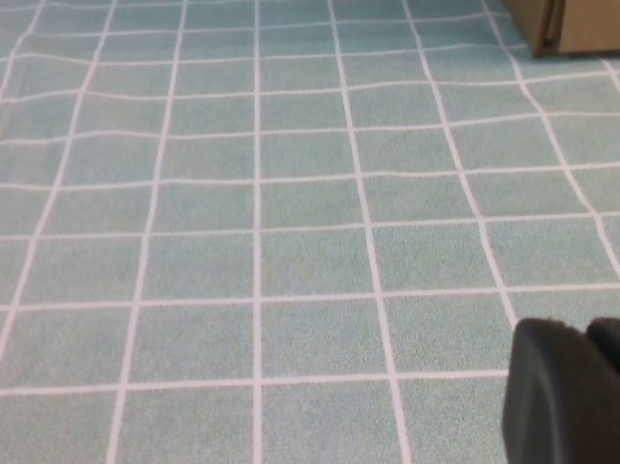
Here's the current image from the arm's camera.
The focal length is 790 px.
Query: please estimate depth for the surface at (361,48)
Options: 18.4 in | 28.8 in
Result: 18.4 in
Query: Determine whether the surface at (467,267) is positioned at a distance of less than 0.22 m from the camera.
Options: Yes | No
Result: No
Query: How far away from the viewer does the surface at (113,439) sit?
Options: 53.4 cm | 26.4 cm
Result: 26.4 cm
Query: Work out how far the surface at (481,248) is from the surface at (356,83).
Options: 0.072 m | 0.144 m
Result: 0.144 m
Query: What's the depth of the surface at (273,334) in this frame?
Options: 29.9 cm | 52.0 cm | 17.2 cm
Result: 29.9 cm
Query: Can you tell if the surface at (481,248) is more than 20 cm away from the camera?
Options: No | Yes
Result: Yes
